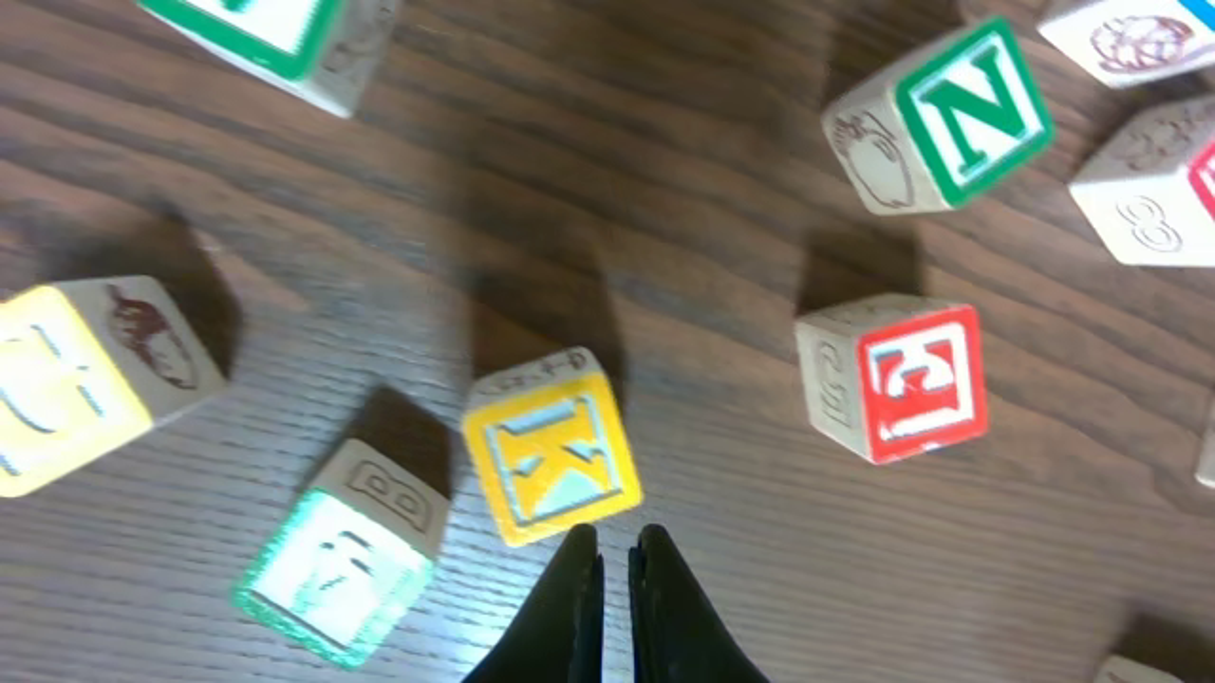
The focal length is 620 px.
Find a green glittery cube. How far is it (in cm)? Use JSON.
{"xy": [335, 579], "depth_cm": 12.2}
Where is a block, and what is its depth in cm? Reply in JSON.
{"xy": [107, 369], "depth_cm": 11.0}
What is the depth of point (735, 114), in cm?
14.9
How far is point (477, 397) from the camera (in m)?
0.134
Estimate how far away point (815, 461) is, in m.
0.166
